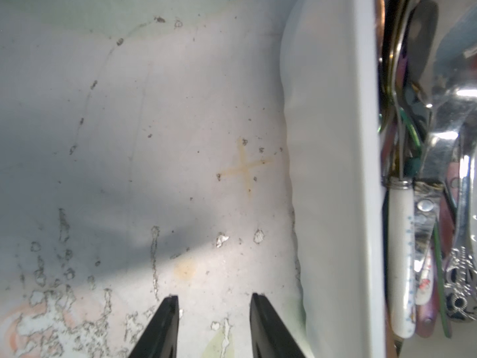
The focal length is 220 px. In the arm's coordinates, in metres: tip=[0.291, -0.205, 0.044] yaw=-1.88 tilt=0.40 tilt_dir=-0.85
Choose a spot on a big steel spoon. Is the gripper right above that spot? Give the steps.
Big steel spoon: at (471, 73)
Where the gripper would land: (205, 255)
Gap right in the image ≈ 0.115 m
Gap up in the image ≈ 0.088 m
Image right, in the arm's axes = (cos(yaw), sin(yaw)) = (cos(-1.88), sin(-1.88)) = (-0.304, -0.953)
Image up, in the arm's axes = (-sin(yaw), cos(yaw)) = (0.953, -0.304)
Move = gap right × image right + gap up × image up = 0.115 × (-0.304, -0.953) + 0.088 × (0.953, -0.304) = (0.049, -0.136) m
Target = tip + move = (0.291, -0.205) + (0.049, -0.136) = (0.340, -0.341) m
Length of the move = √(0.049² + (-0.136)²) = 0.145 m
Lined up (within 0.02 m)? 0.145 ≥ 0.02, so no
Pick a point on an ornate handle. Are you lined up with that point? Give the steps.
Ornate handle: at (461, 288)
Where the gripper would land: (205, 255)
Gap right in the image ≈ 0.160 m
Gap up in the image ≈ -0.027 m
Image right, in the arm's axes = (cos(yaw), sin(yaw)) = (cos(-1.88), sin(-1.88)) = (-0.304, -0.953)
Image up, in the arm's axes = (-sin(yaw), cos(yaw)) = (0.953, -0.304)
Move = gap right × image right + gap up × image up = 0.160 × (-0.304, -0.953) + (-0.027) × (0.953, -0.304) = (-0.074, -0.144) m
Target = tip + move = (0.291, -0.205) + (-0.074, -0.144) = (0.217, -0.349) m
Length of the move = √((-0.074)² + (-0.144)²) = 0.162 m
Lined up (within 0.02 m)? 0.162 ≥ 0.02, so no
